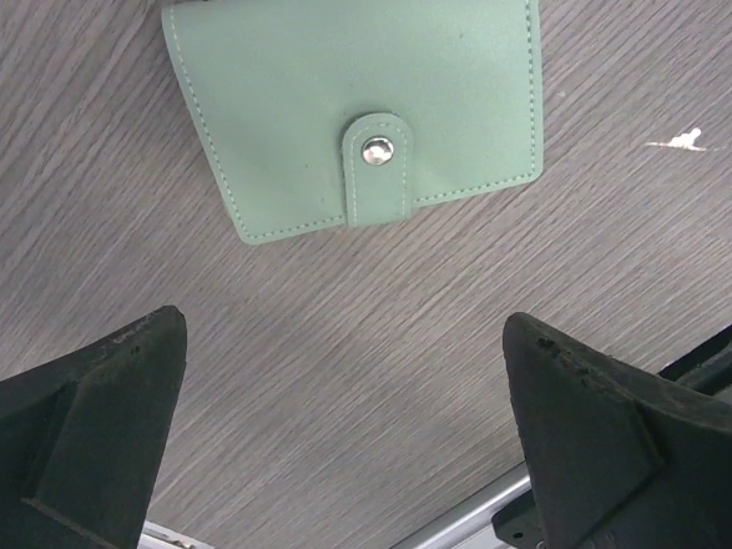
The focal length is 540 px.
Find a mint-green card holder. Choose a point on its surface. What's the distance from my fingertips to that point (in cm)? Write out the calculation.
Where the fingertips would meet: pixel (342, 317), depth: about 14.9 cm
Mint-green card holder: pixel (361, 69), depth: about 15.5 cm
Ahead = object depth - fingertip depth = 15.5 - 14.9 = 0.6 cm
Right of the fingertips: about 0.5 cm
Down from the fingertips: about -7.1 cm
Total distance = sqrt(ahead^2 + right^2 + down^2) = sqrt(0.6^2 + 0.5^2 + (-7.1)^2) = 7.1 cm
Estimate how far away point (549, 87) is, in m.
0.182
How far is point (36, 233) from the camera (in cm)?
19.9
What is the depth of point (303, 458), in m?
0.278
